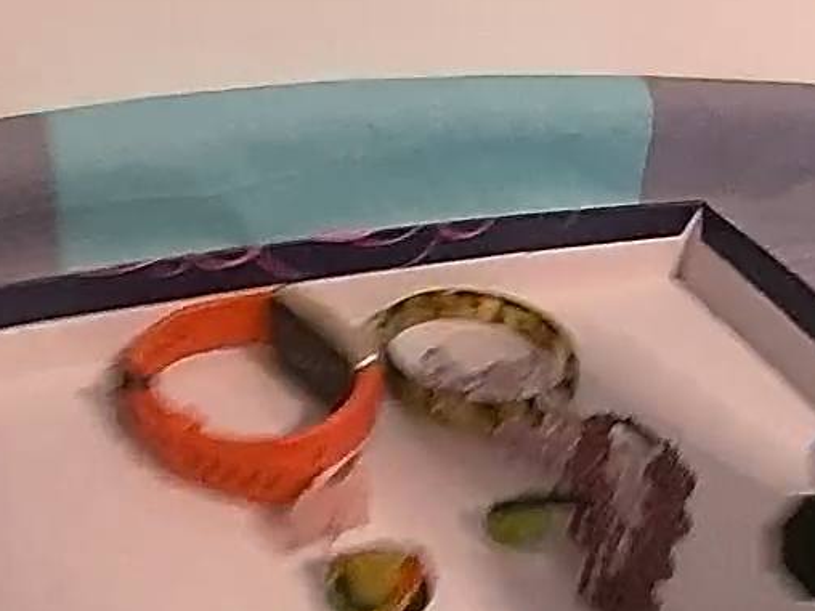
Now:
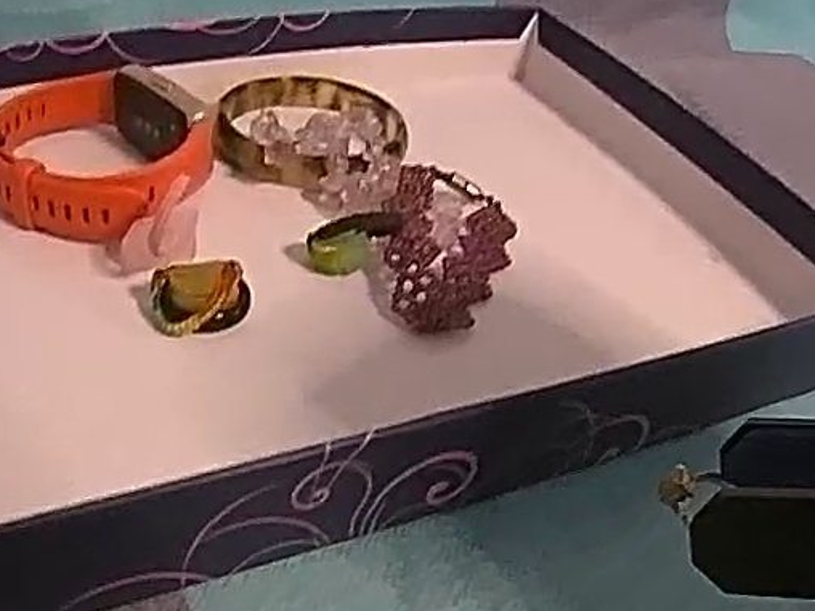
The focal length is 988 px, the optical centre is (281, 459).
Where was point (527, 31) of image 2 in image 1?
[689, 227]
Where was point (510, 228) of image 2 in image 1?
[688, 481]
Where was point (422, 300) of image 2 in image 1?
[609, 584]
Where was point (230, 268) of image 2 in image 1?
[411, 560]
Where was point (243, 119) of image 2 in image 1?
[405, 347]
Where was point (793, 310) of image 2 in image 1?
out of view
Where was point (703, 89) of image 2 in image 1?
out of view
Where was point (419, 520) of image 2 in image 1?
out of view
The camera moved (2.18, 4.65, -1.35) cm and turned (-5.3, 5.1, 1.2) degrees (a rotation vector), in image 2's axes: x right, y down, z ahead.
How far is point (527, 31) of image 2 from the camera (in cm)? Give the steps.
In image 1: (689, 227)
Lens distortion: too large to triangulate
Depth by eye ≈ 34.4 cm
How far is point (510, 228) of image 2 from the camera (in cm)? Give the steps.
In image 1: (688, 481)
Lens distortion: too large to triangulate
Depth by eye ≈ 27.5 cm
